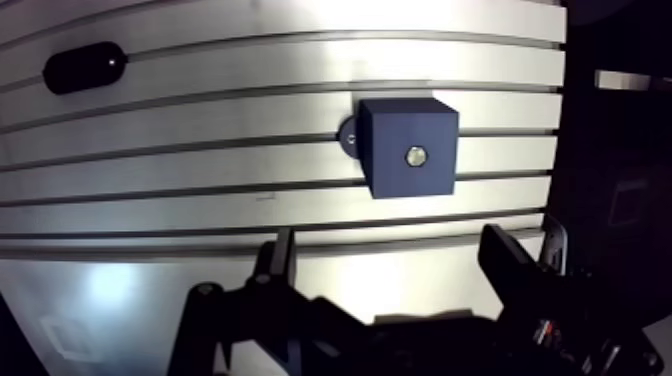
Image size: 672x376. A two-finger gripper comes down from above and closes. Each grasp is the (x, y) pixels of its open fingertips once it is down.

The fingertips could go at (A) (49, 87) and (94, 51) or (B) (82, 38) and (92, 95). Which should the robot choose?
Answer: B

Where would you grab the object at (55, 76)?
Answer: [[82, 35], [87, 98]]

